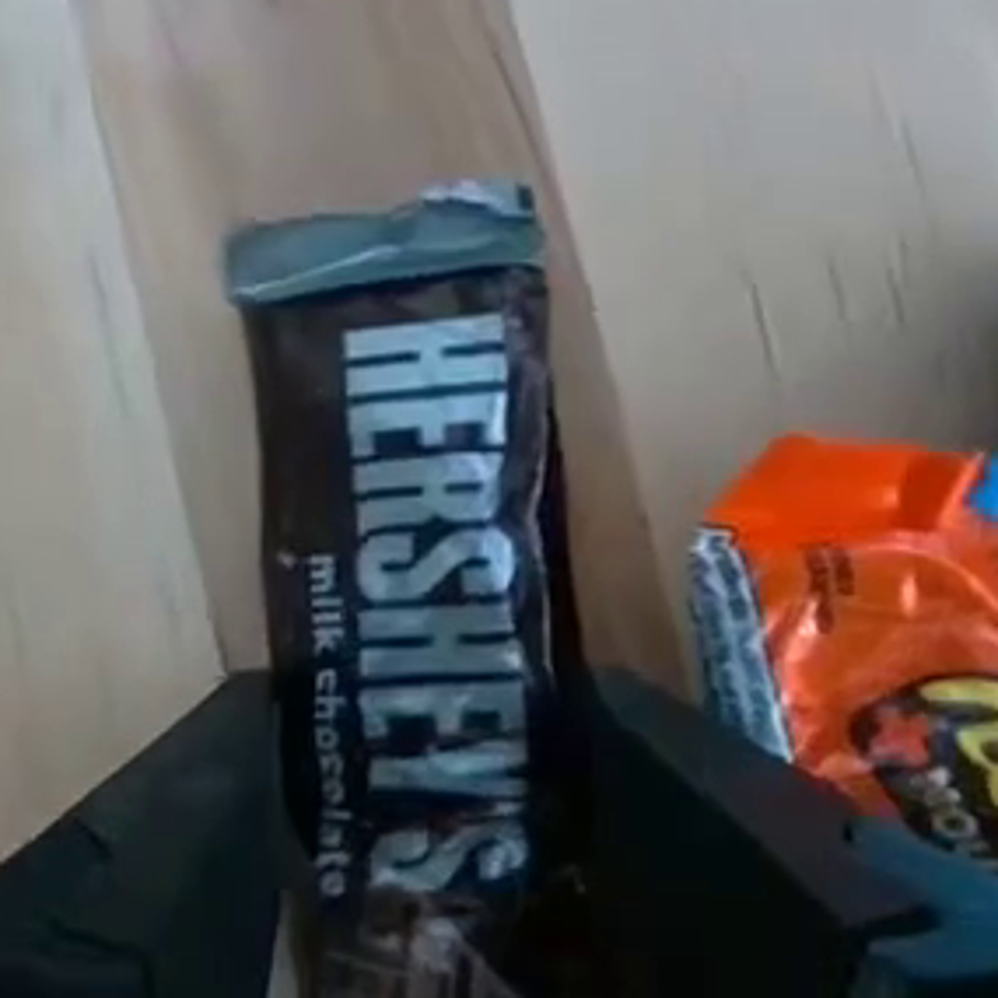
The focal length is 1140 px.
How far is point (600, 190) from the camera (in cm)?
11.2
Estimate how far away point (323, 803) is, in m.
0.098
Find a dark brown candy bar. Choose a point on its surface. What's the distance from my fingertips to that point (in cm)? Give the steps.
Where the fingertips would meet: at (441, 717), depth ≈ 10.9 cm
Dark brown candy bar: at (393, 299), depth ≈ 10.0 cm
Forward = object depth - fingertip depth = 10.0 - 10.9 = -0.9 cm
Right of the fingertips ≈ -0.5 cm
Down from the fingertips ≈ -3.8 cm
Distance = √(forward² + right² + down²) = √((-0.9)² + (-0.5)² + (-3.8)²) = 3.9 cm
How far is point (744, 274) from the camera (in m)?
0.111
